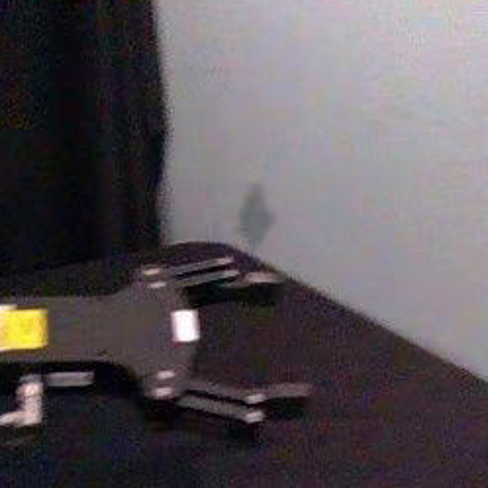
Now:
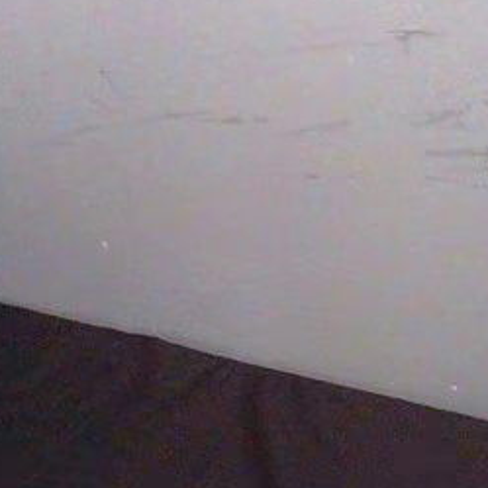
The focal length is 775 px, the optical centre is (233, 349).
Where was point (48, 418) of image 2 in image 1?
[402, 450]
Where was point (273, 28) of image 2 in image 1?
out of view
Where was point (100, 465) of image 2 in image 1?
out of view
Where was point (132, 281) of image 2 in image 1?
out of view
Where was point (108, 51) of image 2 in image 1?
out of view
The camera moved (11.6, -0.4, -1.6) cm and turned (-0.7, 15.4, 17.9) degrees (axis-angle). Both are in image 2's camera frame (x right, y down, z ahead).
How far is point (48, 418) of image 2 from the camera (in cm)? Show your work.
In image 1: (402, 450)
Lens distortion: small
Corrected for the turn = (402, 450) rotated by (0.7, -15.4, -17.9) degrees = (215, 415)
Shift in x = 215 − 48 = 167 px
Pixels from centre = 215 − 233 = -18 px
Depth = (focal length × move right − pixels from centre × move ahead) ÷ shift = (775 × 11.6 − (-18) × (-1.6)) ÷ 167 = (8990 − 28.8) ÷ 167 = 8961.2 ÷ 167 = 53.7 cm
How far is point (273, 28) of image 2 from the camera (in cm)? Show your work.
In image 1: out of view, so can't triangulate
Estimated depth ≈ 41.9 cm
